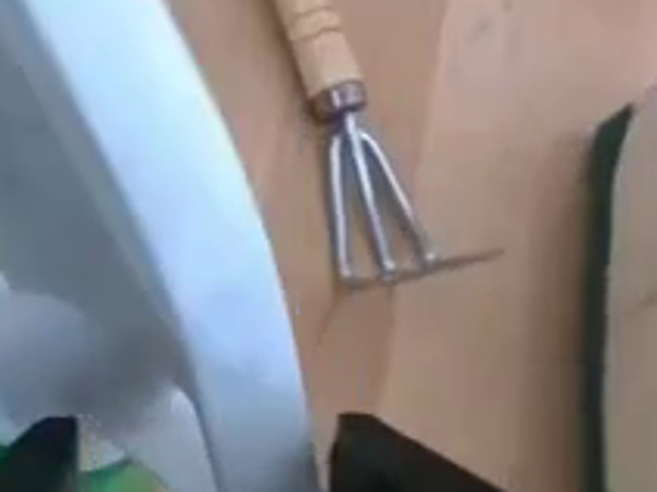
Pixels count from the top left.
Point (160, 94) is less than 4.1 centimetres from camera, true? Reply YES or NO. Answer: NO
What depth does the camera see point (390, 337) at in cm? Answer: 29.7
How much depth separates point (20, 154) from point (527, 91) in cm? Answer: 26.8
